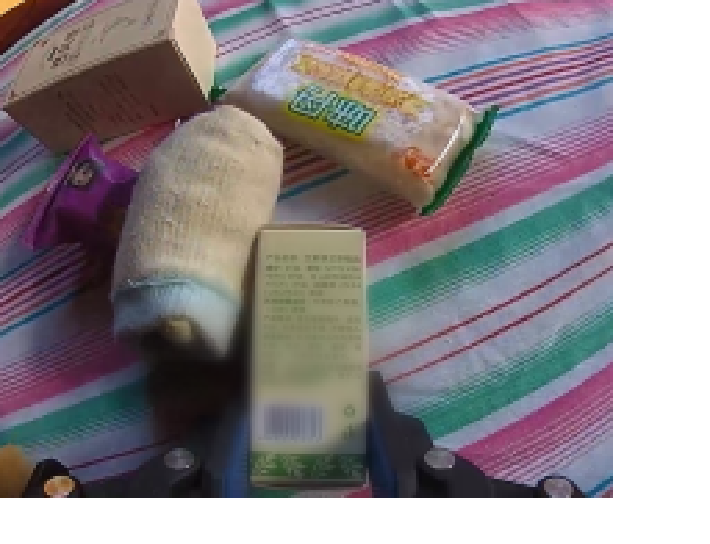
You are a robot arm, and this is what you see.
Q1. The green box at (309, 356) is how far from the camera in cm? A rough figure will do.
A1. Along the camera's viewing axis, the green box at (309, 356) is 10 centimetres out.

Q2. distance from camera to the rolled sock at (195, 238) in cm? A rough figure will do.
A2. The rolled sock at (195, 238) is at a depth of 10 centimetres.

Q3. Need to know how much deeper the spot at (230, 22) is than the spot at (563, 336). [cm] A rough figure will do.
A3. With the spot at (563, 336) set to zero depth, the spot at (230, 22) sits at 9 centimetres.

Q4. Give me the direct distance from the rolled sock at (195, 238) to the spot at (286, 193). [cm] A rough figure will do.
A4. The direct distance between the rolled sock at (195, 238) and the spot at (286, 193) works out to 6 centimetres.

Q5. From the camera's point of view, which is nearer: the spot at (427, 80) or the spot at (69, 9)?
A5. Of the spot at (427, 80) and the spot at (69, 9), the lower depth value goes to the spot at (427, 80).

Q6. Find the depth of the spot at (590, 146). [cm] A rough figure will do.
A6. The spot at (590, 146) appears at a camera distance of 14 centimetres.

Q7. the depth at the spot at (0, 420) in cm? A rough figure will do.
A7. In this image, the depth of the spot at (0, 420) is roughly 14 centimetres.

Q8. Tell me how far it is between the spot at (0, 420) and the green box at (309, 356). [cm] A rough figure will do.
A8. The straight-line distance between the spot at (0, 420) and the green box at (309, 356) is 16 centimetres.

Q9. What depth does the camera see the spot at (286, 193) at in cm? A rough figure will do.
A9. The depth at the spot at (286, 193) is 15 centimetres.

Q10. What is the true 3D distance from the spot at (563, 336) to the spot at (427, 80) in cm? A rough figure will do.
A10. The Euclidean distance from the spot at (563, 336) to the spot at (427, 80) measures 12 centimetres.

